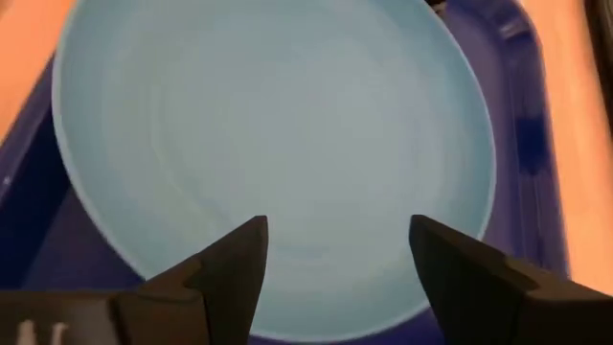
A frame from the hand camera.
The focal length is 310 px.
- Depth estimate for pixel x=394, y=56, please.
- 9.5 inches
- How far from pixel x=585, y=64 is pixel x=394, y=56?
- 11.9 inches
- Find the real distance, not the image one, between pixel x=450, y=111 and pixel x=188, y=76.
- 7.4 inches
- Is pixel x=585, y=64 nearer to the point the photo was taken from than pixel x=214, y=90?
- No
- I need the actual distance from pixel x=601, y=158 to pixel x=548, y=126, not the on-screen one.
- 4.9 inches
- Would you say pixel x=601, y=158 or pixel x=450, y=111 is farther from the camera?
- Pixel x=601, y=158
